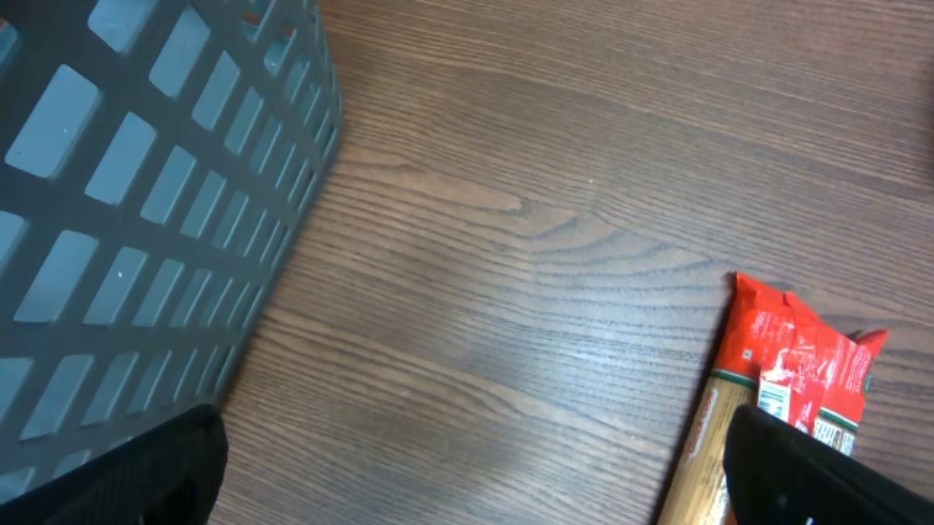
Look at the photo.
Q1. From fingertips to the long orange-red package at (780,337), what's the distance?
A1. 25.5 centimeters

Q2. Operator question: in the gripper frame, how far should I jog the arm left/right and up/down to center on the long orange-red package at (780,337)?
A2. right: 18.2 centimeters, then down: 8.7 centimeters

